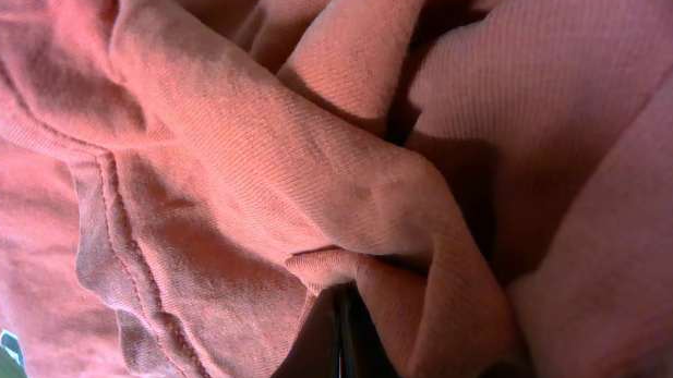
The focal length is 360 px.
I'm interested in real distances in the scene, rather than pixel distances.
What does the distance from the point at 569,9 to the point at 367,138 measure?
45 mm

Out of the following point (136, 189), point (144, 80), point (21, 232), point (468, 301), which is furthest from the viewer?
point (21, 232)

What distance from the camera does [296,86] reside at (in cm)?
8.5

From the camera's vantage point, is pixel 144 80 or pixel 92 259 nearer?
pixel 144 80

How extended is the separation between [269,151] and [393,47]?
0.037 metres

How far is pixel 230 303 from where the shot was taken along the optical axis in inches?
4.48

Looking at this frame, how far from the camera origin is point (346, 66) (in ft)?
0.255

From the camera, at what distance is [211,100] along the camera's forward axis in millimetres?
87

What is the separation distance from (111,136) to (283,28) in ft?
0.210

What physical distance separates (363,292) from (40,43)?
126mm

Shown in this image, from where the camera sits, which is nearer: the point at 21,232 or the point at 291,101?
the point at 291,101

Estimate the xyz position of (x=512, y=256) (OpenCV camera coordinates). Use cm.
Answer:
(4.1, 1.6, 8.2)

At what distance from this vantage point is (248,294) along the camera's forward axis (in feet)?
0.372

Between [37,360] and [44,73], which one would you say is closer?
[44,73]

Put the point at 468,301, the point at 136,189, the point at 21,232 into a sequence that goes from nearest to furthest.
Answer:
the point at 468,301 < the point at 136,189 < the point at 21,232

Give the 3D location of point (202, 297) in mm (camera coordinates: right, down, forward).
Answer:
(-43, 35, 115)

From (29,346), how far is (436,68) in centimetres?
20.3

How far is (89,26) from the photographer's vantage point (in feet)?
0.348

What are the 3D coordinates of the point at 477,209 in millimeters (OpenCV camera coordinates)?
(34, 5, 85)

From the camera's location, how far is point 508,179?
7.8 cm

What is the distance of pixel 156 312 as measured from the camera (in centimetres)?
12.2

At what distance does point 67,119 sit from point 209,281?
0.068 metres

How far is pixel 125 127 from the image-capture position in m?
0.110
